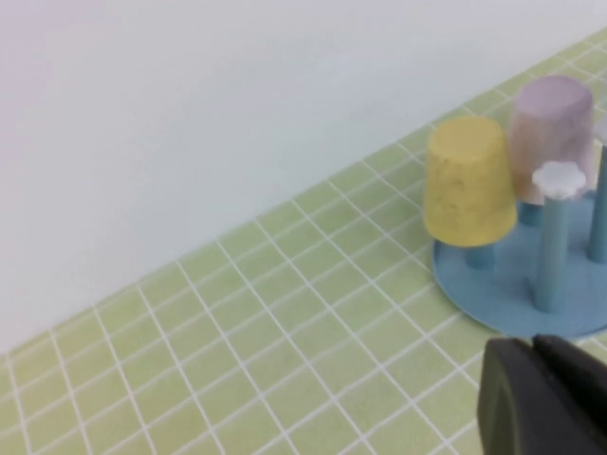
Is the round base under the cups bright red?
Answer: No, it's blue.
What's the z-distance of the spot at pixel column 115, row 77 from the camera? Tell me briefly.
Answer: Depth: 21.4 inches.
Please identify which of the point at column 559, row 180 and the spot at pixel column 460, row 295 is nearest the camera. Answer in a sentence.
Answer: It's the point at column 559, row 180.
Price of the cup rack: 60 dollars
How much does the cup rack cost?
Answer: The cup rack costs 60 dollars.
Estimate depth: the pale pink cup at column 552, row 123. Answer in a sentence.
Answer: The depth is 18.1 inches.
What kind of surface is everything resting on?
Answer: A pale tiled surface
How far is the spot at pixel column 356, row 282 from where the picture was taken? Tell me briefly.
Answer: Somewhere near 24.1 inches.
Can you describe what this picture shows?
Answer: A yellow cup and a pinkish-purple cup hang upside down on the pegs of a round blue stand, which sits on a tiled surface beside a plain pale wall, with a dark object in the lower right corner.
